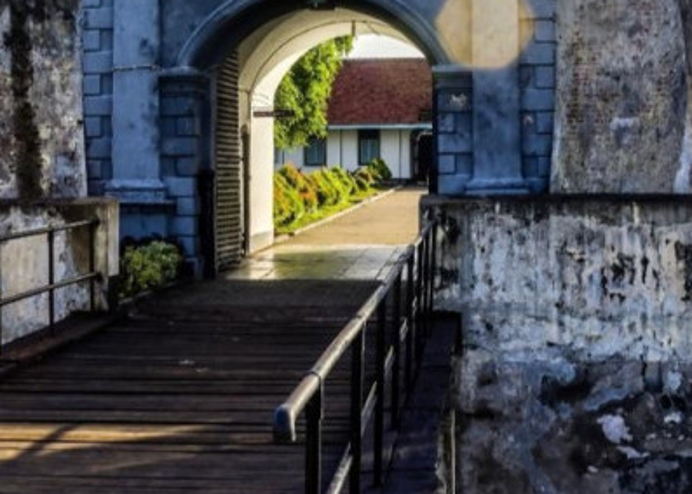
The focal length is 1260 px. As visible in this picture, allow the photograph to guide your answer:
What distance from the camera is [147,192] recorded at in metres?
13.3

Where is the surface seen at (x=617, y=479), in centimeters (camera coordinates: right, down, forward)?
(208, 177, 988)

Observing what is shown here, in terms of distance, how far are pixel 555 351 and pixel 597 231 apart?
1010 millimetres

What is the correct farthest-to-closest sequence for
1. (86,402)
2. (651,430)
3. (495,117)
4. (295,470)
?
(495,117) → (651,430) → (86,402) → (295,470)

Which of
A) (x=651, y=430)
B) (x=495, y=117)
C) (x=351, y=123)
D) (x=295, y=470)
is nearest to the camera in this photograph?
(x=295, y=470)

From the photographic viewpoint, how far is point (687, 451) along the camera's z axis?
390 inches

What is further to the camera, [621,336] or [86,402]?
[621,336]

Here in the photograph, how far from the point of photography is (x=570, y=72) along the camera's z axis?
13.4 meters

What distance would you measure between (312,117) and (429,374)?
1065 inches

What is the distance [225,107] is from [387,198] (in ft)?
71.7

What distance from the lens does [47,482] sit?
5402 millimetres

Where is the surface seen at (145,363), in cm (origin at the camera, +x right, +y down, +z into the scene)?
(-131, 77, 828)

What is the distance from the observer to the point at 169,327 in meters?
9.84

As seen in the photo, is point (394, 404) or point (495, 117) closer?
point (394, 404)

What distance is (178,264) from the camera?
1305cm

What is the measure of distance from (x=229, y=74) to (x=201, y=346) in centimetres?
667

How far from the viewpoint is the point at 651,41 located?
13343 mm

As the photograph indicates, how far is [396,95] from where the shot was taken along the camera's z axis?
161 feet

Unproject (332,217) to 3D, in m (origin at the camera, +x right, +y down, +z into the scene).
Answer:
(-0.29, -0.62, 26.31)

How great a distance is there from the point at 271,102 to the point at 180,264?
19.4 feet

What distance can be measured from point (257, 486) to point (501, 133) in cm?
841

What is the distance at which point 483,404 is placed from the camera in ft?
33.4

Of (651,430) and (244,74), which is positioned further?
(244,74)
